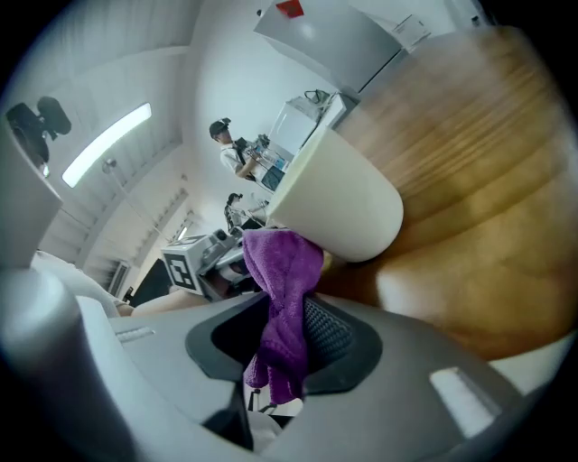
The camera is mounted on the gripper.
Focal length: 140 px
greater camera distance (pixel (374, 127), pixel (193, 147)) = pixel (193, 147)
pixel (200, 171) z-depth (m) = 2.81
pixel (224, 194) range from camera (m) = 3.20
